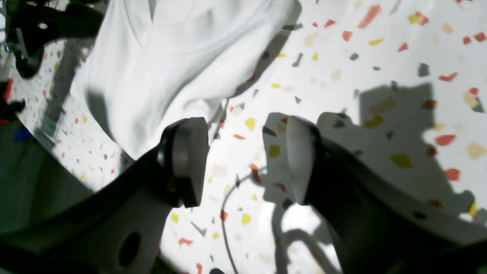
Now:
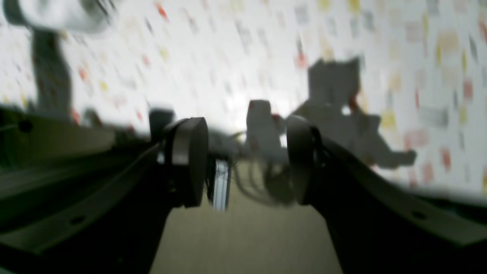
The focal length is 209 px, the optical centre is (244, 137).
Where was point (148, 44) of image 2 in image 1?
[230, 221]
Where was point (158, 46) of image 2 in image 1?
[239, 230]
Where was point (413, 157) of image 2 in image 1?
out of view
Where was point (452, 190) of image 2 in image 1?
out of view
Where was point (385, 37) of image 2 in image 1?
out of view
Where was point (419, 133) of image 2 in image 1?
out of view
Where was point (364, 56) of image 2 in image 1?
out of view
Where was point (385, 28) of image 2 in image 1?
out of view
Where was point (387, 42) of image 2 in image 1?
out of view
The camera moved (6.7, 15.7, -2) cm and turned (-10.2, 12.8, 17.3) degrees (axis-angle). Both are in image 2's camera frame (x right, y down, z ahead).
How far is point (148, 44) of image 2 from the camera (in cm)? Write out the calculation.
In image 1: (230, 221)
Lens distortion: small
With the camera's turn undone = (230, 221) rotated by (10.2, -12.8, -17.3) degrees = (204, 190)
Shift in y = 190 − 44 = 146 px
Pixels from centre = 190 − 137 = 53 px
Depth = (focal length × move down − pixels from centre × move ahead) / shift = (209 × 15.7 − 53 × (-2)) / 146 = (3281.3 − (-106)) / 146 = 3387.3 / 146 = 23.2 cm
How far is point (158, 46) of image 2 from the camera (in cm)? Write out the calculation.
In image 1: (239, 230)
Lens distortion: small
With the camera's turn undone = (239, 230) rotated by (10.2, -12.8, -17.3) degrees = (215, 194)
Shift in y = 194 − 46 = 148 px
Pixels from centre = 194 − 137 = 57 px
Depth = (focal length × move down − pixels from centre × move ahead) / shift = (209 × 15.7 − 57 × (-2)) / 148 = (3281.3 − (-114)) / 148 = 3395.3 / 148 = 22.9 cm
